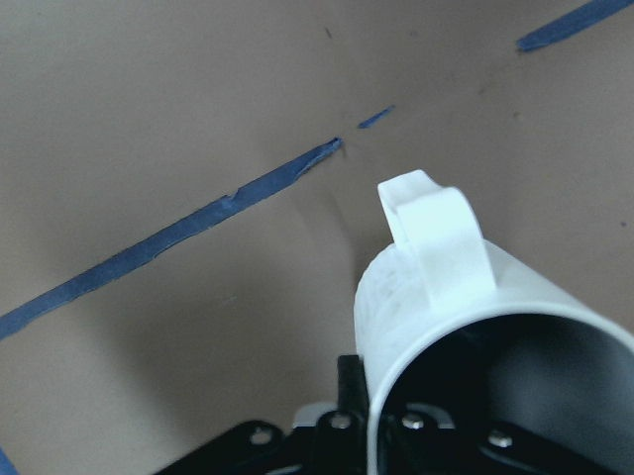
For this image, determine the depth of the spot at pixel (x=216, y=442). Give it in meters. 0.102 m
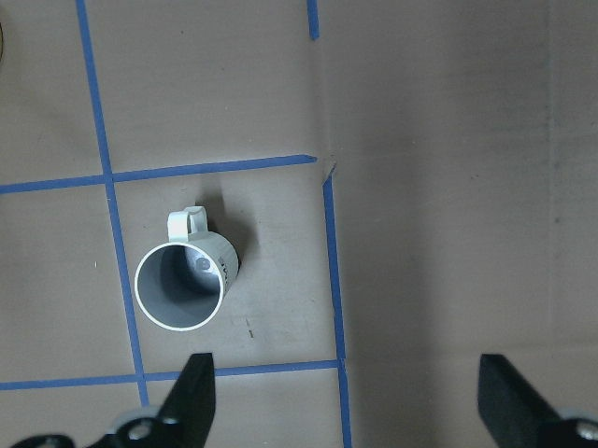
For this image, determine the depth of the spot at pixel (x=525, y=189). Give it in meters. 0.468 m
